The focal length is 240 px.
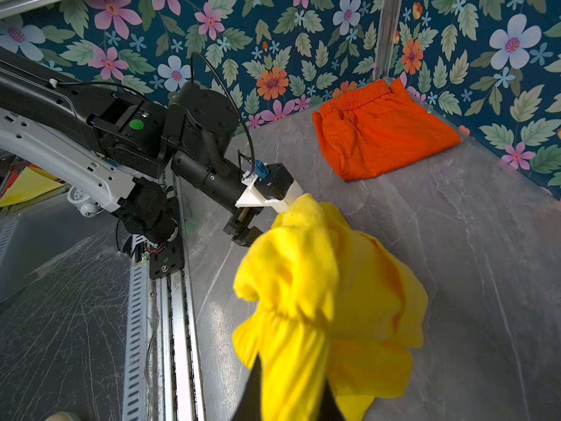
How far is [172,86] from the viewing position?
641mm

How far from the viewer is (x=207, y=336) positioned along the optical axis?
0.430 meters

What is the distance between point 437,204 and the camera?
0.487 metres

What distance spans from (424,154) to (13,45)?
2.982 ft

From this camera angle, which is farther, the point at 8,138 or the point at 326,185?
the point at 326,185

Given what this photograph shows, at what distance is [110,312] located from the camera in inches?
18.99

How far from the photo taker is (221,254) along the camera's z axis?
517mm

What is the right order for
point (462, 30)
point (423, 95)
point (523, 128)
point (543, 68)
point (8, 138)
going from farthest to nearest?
1. point (423, 95)
2. point (462, 30)
3. point (523, 128)
4. point (543, 68)
5. point (8, 138)

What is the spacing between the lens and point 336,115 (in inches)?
24.64

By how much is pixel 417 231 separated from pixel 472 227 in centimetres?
9.9

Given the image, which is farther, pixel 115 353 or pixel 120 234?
pixel 120 234

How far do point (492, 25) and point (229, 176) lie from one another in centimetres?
60.6

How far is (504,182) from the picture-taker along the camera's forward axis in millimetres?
484

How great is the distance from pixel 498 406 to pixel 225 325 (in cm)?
41.0

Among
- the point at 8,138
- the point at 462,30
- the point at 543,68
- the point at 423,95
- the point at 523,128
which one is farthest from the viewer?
the point at 423,95

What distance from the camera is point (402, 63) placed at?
71.6 cm

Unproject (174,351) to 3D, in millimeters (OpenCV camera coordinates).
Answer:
(-189, 234, 429)

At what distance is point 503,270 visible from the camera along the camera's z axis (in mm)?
397

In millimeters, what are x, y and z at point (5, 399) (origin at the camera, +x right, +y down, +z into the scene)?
(-480, 306, 429)

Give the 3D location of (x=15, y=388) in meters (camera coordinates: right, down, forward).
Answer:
(-0.472, 0.295, 0.436)

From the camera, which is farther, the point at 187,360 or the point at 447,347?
the point at 187,360

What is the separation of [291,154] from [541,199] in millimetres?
534

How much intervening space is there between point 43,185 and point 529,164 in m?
1.266
